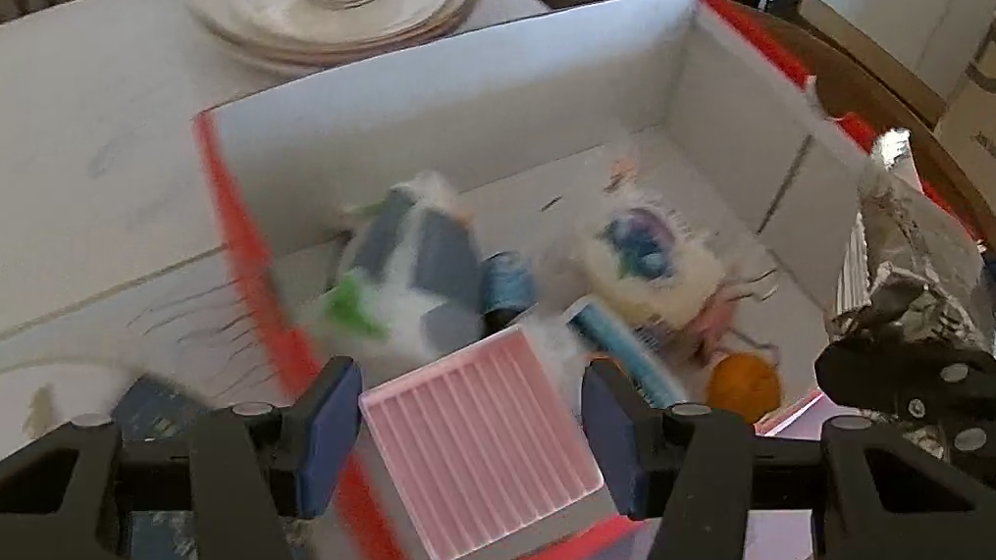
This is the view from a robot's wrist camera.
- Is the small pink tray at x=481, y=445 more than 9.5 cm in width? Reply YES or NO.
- NO
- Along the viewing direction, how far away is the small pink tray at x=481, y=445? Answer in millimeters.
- 151 mm from the camera.
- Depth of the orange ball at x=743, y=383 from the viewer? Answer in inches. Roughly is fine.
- Somewhere near 12 in.
